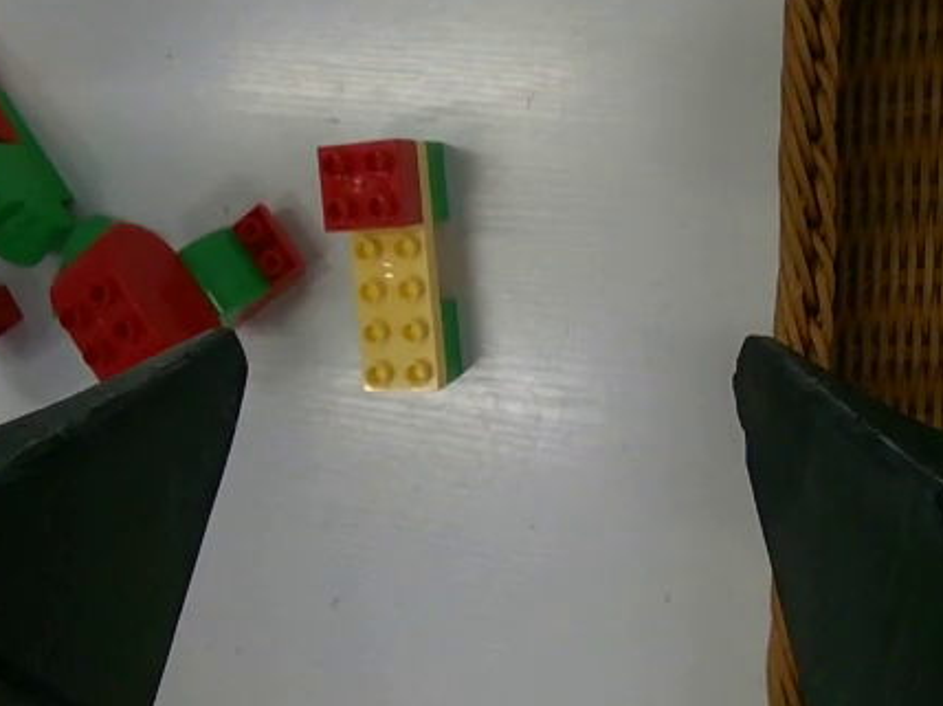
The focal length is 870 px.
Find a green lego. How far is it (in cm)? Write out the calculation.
Location: (218, 260)
Edge pixels: (202, 237), (250, 306)
Apparent size = sqrt((250 - 202)**2 + (306 - 237)**2) = 84 px
Physical size ~ 3.4 cm
Distance from the camera = focal length * physical size / apparent size = 870 * 3.4 / 84 = 35.2 cm
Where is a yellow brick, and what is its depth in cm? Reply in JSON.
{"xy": [394, 260], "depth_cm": 32.5}
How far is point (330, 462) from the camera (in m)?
0.374
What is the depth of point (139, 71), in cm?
38.0
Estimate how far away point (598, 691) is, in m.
0.352
